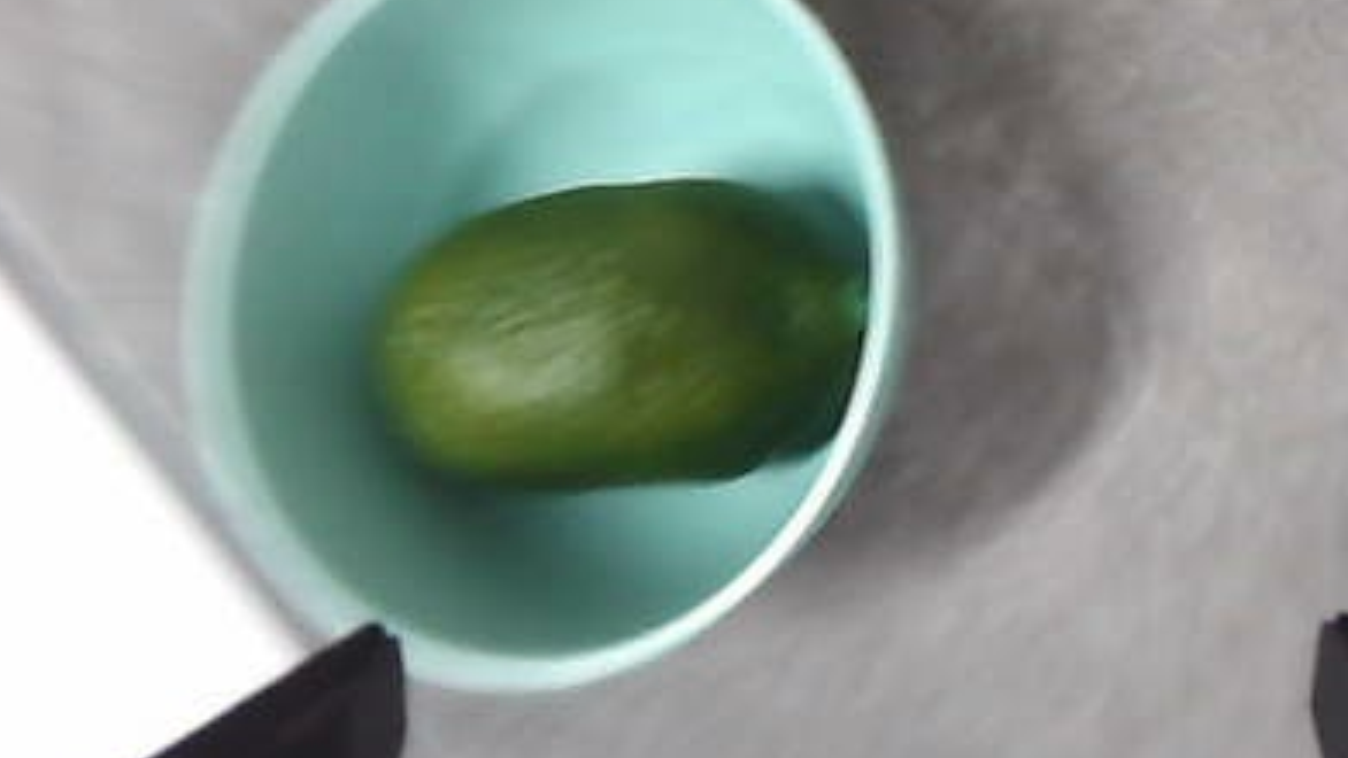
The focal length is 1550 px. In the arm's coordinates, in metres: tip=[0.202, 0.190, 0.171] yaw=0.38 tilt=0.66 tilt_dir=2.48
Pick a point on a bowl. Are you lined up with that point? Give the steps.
Bowl: pixel (415, 67)
Going straight down, the gripper lands at: (1175, 636)
Offset right in the image ≈ -0.119 m
Offset up in the image ≈ 0.095 m
Image right, in the arm's axes = (cos(yaw), sin(yaw)) = (cos(0.38), sin(0.38)) = (0.929, 0.371)
Image up, in the arm's axes = (-sin(yaw), cos(yaw)) = (-0.371, 0.929)
Move = offset right * image right + offset up * image up = -0.119 * (0.929, 0.371) + 0.095 * (-0.371, 0.929) = (-0.146, 0.044) m
Goal = tip + move = (0.202, 0.190) + (-0.146, 0.044) = (0.056, 0.234) m
Length of the move = sqrt((-0.146)^2 + 0.044^2) = 0.152 m
Lined up (within 0.02 m)? 0.152 >= 0.02, so no
